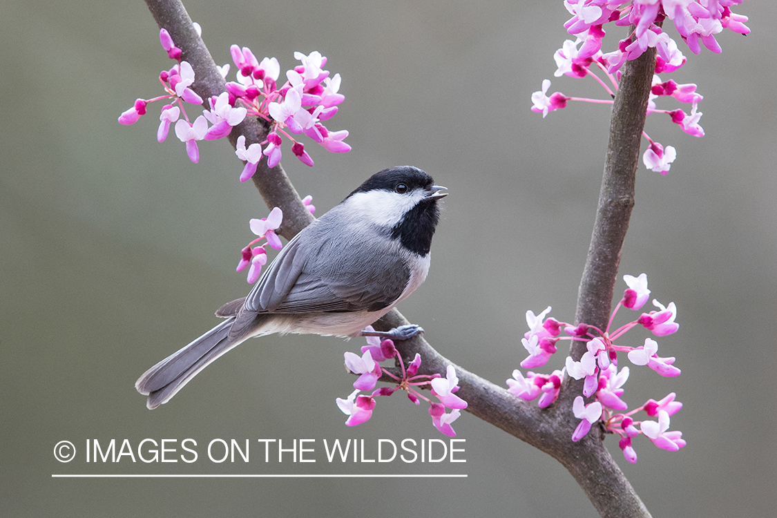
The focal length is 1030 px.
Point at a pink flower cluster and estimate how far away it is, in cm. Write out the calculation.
Location: (249, 100)
Edges: (136, 100), (336, 110)
Size in the image = sqrt((336 - 136)**2 + (110 - 100)**2) = 200 px
Actual size ~ 5.7 cm
Distance from the camera = focal length * actual size / size in the image = 1030 * 5.7 / 200 = 29.4 cm
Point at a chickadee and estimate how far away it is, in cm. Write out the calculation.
Location: (327, 275)
Edges: (147, 401), (445, 194)
Size in the image = sqrt((445 - 147)**2 + (401 - 194)**2) = 363 px
Actual size ~ 11.4 cm
Distance from the camera = focal length * actual size / size in the image = 1030 * 11.4 / 363 = 32.3 cm
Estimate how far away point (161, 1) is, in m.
0.312
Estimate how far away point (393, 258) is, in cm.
32.4
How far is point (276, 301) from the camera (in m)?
0.315
